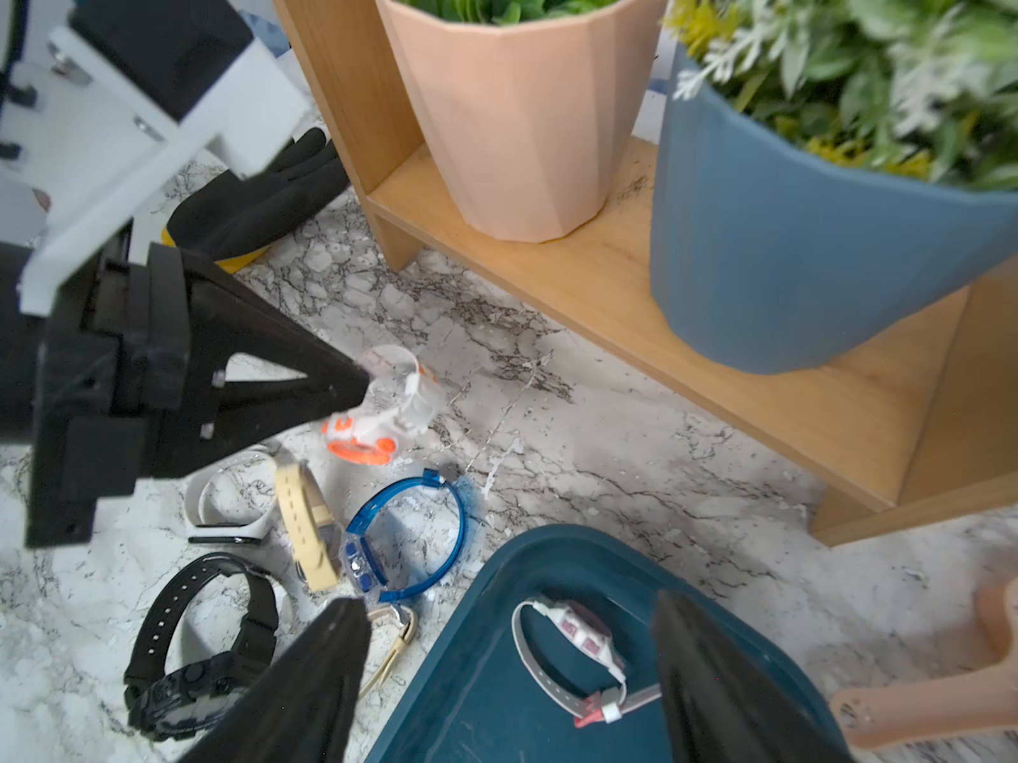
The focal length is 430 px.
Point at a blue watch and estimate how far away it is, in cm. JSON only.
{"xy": [360, 563], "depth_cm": 23.8}
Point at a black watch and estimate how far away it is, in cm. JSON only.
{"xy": [177, 703], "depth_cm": 20.3}
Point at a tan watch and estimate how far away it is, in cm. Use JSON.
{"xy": [300, 499], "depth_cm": 22.3}
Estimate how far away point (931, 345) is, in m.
0.220
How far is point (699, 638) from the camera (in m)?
0.078
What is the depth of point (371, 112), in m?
0.272
